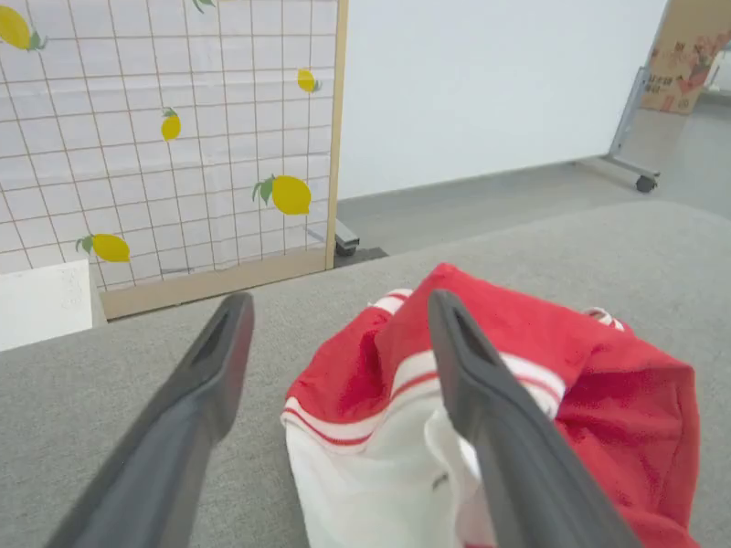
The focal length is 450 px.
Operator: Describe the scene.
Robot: A crumpled red and white piece of fabric lies on a grey surface in front of the gripper. Behind it are a lemon-print panel with a grid pattern and a plain white board on a wheeled stand. A brown box sits in the far top right.
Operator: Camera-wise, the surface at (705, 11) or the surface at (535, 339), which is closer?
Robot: The surface at (535, 339)
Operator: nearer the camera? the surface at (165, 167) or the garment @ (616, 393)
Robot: The garment @ (616, 393)
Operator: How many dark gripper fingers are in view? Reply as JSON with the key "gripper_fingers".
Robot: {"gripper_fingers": 2}
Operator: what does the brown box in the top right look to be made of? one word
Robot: Cardboard
